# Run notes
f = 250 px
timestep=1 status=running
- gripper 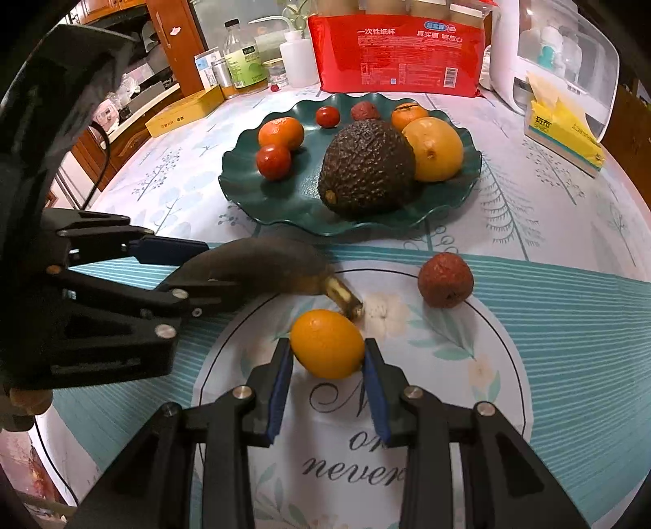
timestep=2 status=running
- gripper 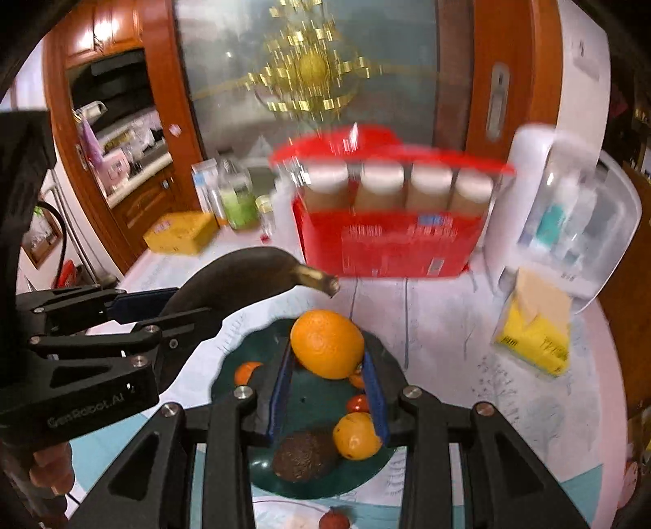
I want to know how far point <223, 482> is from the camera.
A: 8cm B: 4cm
B
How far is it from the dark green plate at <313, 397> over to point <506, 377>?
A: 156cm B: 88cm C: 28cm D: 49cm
C
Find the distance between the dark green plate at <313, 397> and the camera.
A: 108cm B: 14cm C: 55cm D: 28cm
D
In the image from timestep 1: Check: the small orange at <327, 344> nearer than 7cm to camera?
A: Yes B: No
B
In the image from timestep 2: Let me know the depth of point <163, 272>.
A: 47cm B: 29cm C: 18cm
A
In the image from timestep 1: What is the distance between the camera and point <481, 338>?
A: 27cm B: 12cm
B
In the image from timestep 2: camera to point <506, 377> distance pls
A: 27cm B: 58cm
A
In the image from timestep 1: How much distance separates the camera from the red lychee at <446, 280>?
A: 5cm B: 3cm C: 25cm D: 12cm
D
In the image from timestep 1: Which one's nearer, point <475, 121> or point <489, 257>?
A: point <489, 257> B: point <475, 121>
A
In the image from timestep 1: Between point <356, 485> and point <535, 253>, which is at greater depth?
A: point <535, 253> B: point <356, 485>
A
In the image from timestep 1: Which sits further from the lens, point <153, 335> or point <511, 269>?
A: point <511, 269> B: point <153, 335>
A
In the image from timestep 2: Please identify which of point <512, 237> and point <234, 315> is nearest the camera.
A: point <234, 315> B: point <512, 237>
B
